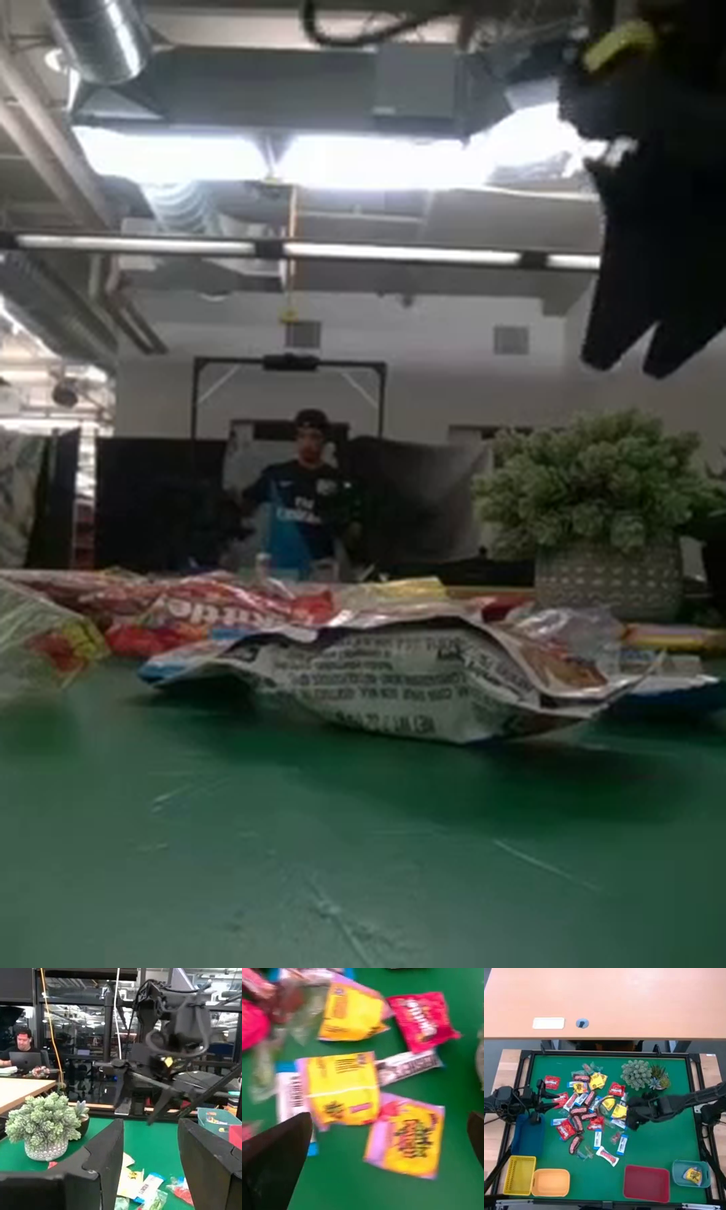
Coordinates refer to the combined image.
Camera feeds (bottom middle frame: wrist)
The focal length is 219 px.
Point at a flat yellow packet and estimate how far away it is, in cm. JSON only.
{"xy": [339, 1089], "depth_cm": 21.6}
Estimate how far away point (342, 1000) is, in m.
0.230
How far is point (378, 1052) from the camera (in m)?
0.245
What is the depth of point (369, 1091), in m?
0.223
